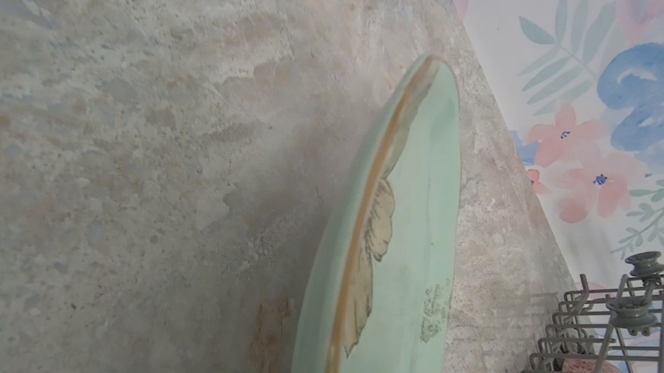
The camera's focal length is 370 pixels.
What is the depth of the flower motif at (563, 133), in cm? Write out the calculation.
True span ~ 4.8 cm
Edge pixels: (554, 118), (575, 153)
Apparent span = sqrt((575 - 554)**2 + (153 - 118)**2) = 41 px
Depth = focal length * true span / apparent span = 370 * 4.8 / 41 = 43.3 cm
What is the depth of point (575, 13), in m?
0.36
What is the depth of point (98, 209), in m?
0.13
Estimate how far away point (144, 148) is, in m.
0.14
